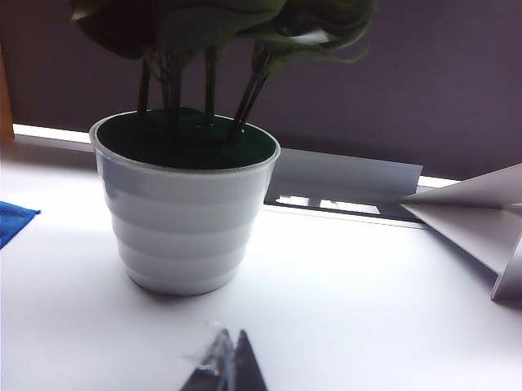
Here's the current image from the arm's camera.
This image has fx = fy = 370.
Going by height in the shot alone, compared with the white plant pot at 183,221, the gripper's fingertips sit lower.
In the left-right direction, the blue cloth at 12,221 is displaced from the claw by 26.9 cm left.
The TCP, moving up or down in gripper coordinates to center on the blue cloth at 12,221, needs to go 13.9 cm down.
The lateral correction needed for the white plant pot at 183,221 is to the left.
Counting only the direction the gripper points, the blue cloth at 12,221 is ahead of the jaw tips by 27.2 cm.
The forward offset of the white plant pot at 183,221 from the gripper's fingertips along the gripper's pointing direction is 17.8 cm.
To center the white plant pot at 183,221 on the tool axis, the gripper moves 5.8 cm left and 7.7 cm down.
